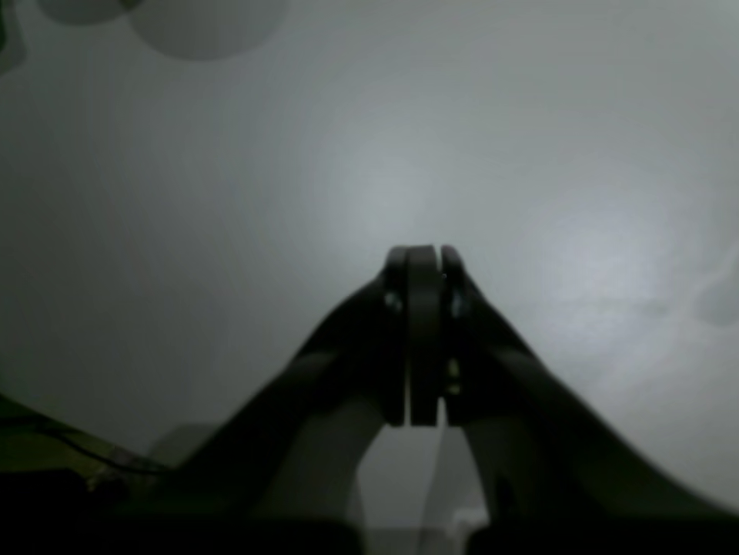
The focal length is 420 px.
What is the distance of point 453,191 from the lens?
0.761 ft

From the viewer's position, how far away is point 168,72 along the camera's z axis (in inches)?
10.89

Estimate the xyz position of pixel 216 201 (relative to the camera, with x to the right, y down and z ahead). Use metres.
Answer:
(-0.087, -0.044, 0.254)

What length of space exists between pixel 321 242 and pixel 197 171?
88 millimetres

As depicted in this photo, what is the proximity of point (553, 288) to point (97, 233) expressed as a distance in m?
0.26

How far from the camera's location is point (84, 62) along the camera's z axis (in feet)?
0.95

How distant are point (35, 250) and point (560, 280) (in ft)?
0.99

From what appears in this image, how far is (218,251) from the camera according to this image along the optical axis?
24.9cm

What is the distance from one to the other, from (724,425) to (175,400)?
27.7 centimetres

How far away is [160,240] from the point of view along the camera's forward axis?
256 millimetres

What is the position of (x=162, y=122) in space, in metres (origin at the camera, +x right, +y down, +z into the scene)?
(-0.124, -0.093, 0.270)

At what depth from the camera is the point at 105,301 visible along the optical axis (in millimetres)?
255

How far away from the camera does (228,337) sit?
0.24 metres

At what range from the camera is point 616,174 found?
0.703 ft

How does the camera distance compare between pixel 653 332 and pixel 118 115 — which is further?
pixel 118 115

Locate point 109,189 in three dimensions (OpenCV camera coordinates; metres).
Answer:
(-0.152, -0.052, 0.267)

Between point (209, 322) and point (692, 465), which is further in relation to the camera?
point (209, 322)

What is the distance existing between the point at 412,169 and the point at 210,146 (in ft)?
0.40

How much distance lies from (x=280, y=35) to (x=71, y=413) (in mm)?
251

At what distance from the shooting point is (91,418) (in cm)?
24.5

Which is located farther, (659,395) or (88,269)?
(88,269)
